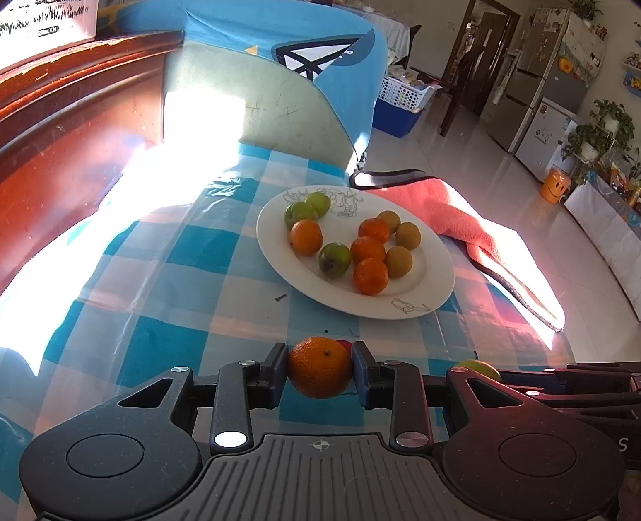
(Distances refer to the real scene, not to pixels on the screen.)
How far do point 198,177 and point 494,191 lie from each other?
178.4 centimetres

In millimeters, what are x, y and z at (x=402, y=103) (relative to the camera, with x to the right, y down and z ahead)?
(471, -919, 1590)

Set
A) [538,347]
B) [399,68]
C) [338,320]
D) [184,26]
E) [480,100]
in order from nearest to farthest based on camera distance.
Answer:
[338,320], [538,347], [184,26], [399,68], [480,100]

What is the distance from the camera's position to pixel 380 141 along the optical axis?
1.632 metres

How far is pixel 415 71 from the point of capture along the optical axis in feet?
6.297

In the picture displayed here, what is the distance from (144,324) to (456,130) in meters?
2.938

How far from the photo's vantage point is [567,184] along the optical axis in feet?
5.747

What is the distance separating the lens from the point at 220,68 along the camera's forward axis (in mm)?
361

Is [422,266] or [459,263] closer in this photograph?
[422,266]

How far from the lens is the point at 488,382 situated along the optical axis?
83 mm

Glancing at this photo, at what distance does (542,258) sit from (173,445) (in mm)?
1670

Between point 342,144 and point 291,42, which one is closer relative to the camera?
point 291,42

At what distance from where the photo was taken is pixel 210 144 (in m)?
0.427

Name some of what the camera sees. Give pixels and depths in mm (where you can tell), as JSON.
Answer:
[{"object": "blue cushion", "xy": [280, 38], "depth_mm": 332}, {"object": "red-brown wooden headboard", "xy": [65, 126]}, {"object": "pink towel", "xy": [454, 220], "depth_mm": 362}, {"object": "white plate", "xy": [433, 287], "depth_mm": 279}]

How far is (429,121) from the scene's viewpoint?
232.6 centimetres

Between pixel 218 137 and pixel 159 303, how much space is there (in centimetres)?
31.5

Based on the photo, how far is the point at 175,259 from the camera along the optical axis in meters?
0.250

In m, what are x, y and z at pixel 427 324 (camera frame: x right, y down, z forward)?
(0.096, 0.056, 0.260)
